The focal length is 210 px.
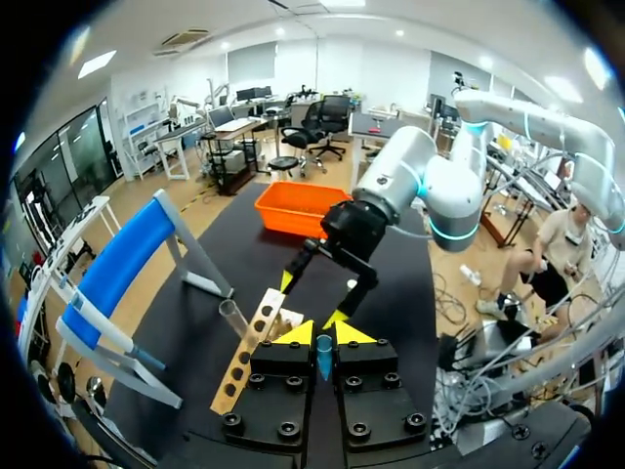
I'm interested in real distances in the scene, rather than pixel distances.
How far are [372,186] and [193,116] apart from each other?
375.3cm

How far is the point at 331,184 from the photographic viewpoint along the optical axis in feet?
7.661

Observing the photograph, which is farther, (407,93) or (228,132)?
(407,93)

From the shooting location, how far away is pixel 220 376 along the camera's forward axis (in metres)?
0.304

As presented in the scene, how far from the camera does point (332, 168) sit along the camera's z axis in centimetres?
264.5

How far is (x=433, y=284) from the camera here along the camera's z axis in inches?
18.83

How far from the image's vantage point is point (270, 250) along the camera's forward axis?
0.546 m

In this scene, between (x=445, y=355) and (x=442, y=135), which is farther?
(x=442, y=135)

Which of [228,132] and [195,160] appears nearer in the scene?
[228,132]

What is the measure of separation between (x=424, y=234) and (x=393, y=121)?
2.169 m

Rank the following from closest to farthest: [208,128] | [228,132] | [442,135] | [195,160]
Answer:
1. [228,132]
2. [208,128]
3. [195,160]
4. [442,135]

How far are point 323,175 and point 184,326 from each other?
7.819 feet

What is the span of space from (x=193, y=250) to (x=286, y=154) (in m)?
2.936

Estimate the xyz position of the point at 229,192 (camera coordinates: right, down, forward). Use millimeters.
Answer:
(-1068, -588, 2139)

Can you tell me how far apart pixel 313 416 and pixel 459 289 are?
155.1 cm

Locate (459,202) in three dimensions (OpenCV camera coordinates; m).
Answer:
(0.201, -0.062, 0.254)

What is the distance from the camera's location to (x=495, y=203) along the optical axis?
2.433m

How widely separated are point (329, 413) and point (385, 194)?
0.377 meters

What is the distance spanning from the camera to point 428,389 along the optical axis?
0.294 metres

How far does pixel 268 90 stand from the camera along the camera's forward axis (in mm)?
4207

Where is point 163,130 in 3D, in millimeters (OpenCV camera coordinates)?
(-3471, -2490, 2986)

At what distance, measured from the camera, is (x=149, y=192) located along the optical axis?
7.664 feet

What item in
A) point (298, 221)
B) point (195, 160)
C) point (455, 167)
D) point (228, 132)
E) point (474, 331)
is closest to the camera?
point (455, 167)
